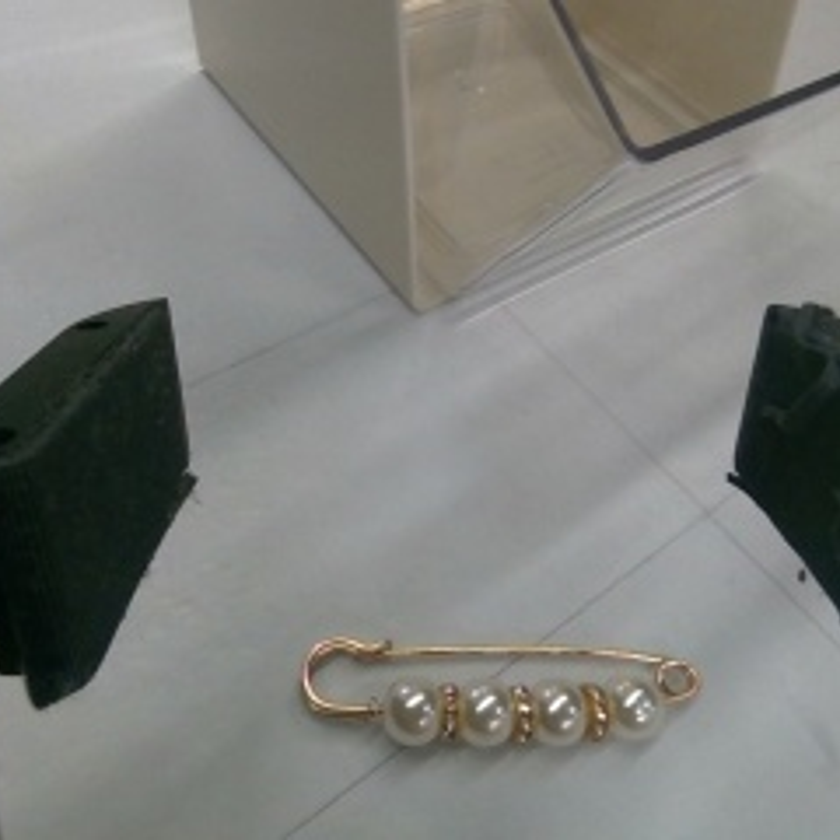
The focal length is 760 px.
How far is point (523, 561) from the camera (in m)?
0.162
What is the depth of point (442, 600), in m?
0.156
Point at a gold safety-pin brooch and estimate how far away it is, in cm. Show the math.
Pixel: (554, 712)
Endpoints: (302, 688), (686, 701)
Size in the image = sqrt((686 - 302)**2 + (701 - 688)**2) = 384 px
Real size ~ 7.4 cm
Distance = focal length * real size / size in the image = 760 * 7.4 / 384 = 14.6 cm
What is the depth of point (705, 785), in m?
0.140
